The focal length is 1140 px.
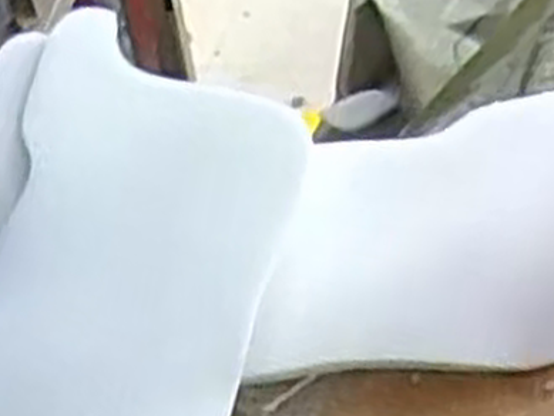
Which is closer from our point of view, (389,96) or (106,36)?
(106,36)

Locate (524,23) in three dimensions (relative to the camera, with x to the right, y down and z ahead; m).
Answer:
(0.184, -0.138, 0.887)

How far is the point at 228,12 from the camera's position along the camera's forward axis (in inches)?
59.85

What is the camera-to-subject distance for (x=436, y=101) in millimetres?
864

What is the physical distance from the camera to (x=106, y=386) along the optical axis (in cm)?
43.6

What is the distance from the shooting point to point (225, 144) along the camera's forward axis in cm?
50.0

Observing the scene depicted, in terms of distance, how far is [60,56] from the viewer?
0.532 m

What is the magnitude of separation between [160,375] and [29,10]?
0.533m

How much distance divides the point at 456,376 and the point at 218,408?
9.3 centimetres

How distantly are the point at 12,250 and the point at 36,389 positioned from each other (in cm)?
7.1

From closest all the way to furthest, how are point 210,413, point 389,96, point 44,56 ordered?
point 210,413, point 44,56, point 389,96

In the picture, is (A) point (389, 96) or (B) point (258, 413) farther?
(A) point (389, 96)

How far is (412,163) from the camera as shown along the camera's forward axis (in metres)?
0.505

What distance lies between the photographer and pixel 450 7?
92.9cm

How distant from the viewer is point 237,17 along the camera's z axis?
5.000 ft

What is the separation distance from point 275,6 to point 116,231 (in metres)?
1.074

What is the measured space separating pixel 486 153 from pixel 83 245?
0.179 m

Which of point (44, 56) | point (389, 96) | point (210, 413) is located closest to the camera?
point (210, 413)

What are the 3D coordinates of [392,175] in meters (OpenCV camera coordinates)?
(0.049, -0.014, 0.500)

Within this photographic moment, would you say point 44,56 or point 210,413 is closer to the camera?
point 210,413

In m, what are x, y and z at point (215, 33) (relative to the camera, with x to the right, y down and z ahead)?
(-0.081, -0.228, 1.505)

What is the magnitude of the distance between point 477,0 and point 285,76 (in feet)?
1.872

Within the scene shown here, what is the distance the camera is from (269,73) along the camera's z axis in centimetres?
148.2
